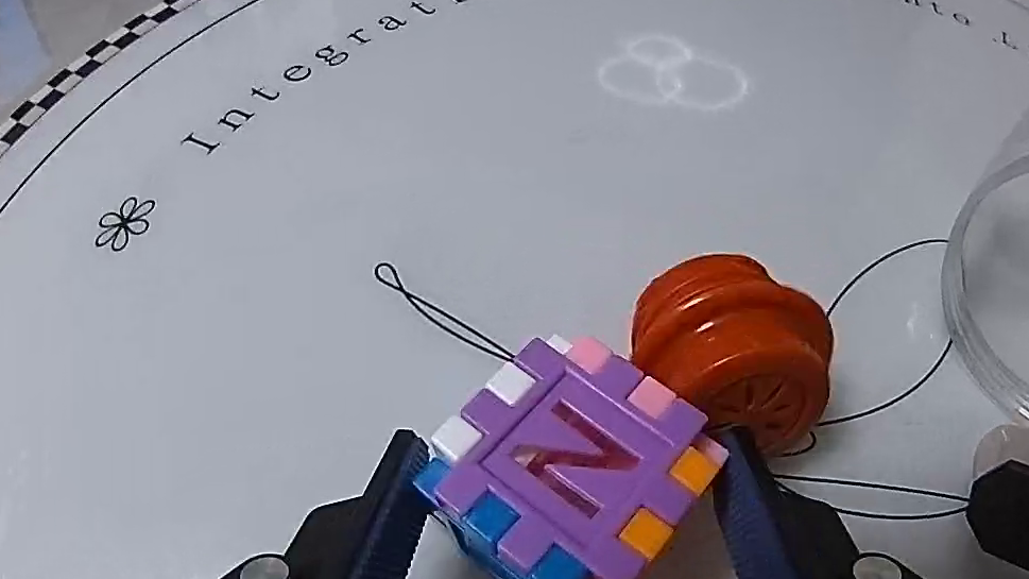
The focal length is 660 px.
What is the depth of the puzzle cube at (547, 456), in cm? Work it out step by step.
Physical size: about 3.9 cm
Edges: (472, 397), (663, 548)
Size in the image = sqrt((663 - 472)^2 + (548 - 397)^2) = 243 px
Distance = focal length * physical size / size in the image = 660 * 3.9 / 243 = 10.6 cm
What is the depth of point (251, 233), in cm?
17.7
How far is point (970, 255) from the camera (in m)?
0.188
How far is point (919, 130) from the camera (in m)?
0.227
